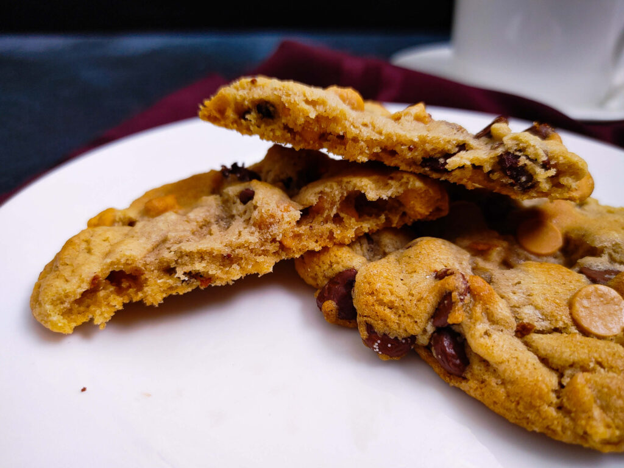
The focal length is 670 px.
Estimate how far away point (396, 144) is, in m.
0.13
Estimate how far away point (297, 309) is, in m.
0.14
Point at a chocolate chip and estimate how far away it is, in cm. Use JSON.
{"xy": [340, 294], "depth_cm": 12.9}
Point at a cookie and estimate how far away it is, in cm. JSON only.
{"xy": [224, 230], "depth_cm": 13.5}
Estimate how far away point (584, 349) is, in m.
0.11
